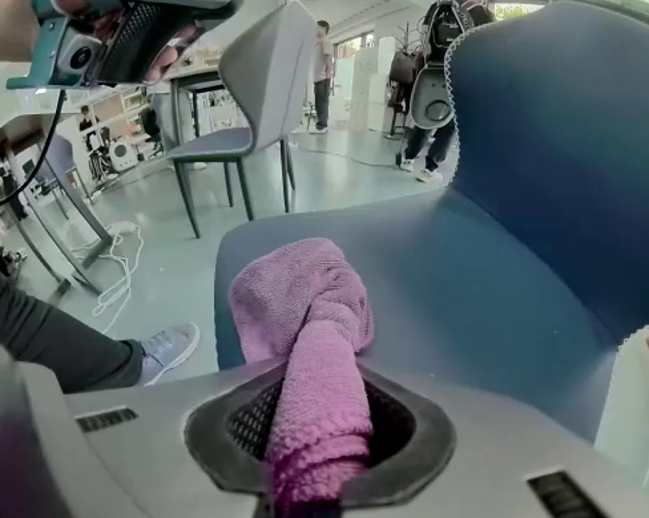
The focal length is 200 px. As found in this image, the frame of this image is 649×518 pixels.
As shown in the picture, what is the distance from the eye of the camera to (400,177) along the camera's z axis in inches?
60.38

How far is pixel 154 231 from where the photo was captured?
0.913m

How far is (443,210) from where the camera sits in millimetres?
259

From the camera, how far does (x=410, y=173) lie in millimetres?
1631

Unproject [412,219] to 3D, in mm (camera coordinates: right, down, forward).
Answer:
(114, -51, 243)

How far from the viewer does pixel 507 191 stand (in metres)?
0.213

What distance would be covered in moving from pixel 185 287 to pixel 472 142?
930mm

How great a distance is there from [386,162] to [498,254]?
188.0cm

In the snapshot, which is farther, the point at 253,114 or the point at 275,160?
the point at 275,160

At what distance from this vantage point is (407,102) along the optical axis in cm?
226.2

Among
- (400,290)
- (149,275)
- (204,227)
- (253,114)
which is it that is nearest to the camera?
(400,290)

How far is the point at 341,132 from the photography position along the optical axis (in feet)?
9.154

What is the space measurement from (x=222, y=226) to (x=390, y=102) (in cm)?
287.7

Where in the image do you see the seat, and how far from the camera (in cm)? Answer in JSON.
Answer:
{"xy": [483, 278], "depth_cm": 17.5}

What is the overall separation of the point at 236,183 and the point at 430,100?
4.731ft

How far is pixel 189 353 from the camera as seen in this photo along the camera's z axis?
49.1 centimetres

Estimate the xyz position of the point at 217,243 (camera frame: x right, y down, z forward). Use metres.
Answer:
(-0.498, -0.071, 0.865)

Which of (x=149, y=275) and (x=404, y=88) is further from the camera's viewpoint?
(x=404, y=88)

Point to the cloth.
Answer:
(303, 307)
